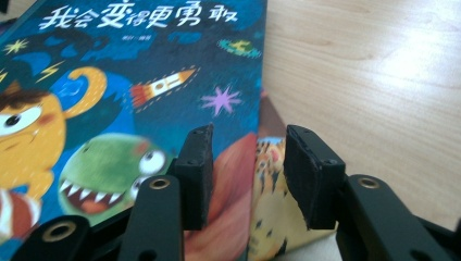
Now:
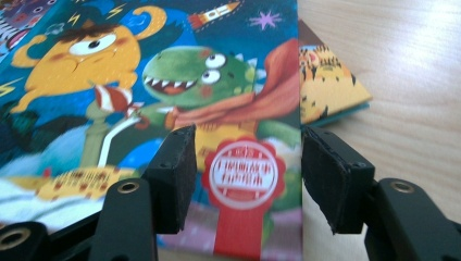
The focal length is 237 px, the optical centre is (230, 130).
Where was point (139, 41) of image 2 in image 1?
[67, 121]
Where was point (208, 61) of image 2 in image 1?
[143, 162]
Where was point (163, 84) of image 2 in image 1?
[83, 195]
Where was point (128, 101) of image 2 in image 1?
[33, 221]
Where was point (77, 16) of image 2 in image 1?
[3, 75]
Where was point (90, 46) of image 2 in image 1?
[7, 123]
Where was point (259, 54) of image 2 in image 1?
hidden
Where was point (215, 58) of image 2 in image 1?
[153, 157]
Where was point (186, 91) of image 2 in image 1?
[108, 210]
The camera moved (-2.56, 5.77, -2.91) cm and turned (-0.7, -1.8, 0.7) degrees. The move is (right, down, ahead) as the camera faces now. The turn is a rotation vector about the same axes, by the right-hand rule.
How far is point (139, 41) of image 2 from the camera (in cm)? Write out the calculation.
Match in image 1: (67, 121)
Lens distortion: small
Corrected for the turn = (67, 121) rotated by (0.7, 1.8, -0.7) degrees = (78, 120)
Parallax in y = 120 - 41 = 79 px
Pixels from centre = 120 - 130 = -10 px
Depth = (focal length * move down - pixels from centre * move ahead) / parallax = (237 * 5.77 - (-10) * (-2.91)) / 79 = (1367.49 - 29.1) / 79 = 1338.39 / 79 = 16.9 cm
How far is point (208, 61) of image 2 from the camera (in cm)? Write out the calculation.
Match in image 1: (143, 162)
Lens distortion: small
Corrected for the turn = (143, 162) rotated by (0.7, 1.8, -0.7) degrees = (152, 160)
Parallax in y = 160 - 61 = 99 px
Pixels from centre = 160 - 130 = 30 px
Depth = (focal length * move down - pixels from centre * move ahead) / parallax = (237 * 5.77 - 30 * (-2.91)) / 99 = (1367.49 - (-87.3)) / 99 = 1454.79 / 99 = 14.7 cm
